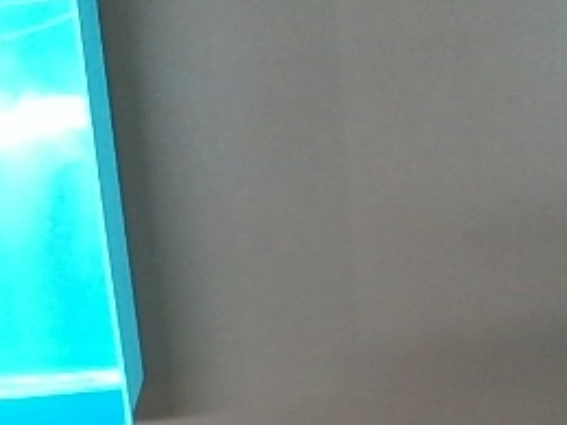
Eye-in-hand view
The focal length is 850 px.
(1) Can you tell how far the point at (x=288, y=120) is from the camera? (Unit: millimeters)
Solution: Roughly 609 mm
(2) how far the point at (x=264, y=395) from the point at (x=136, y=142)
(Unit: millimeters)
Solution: Roughly 206 mm
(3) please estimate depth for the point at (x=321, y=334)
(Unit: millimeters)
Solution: Roughly 618 mm
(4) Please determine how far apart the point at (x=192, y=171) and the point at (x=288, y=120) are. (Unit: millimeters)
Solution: Roughly 76 mm
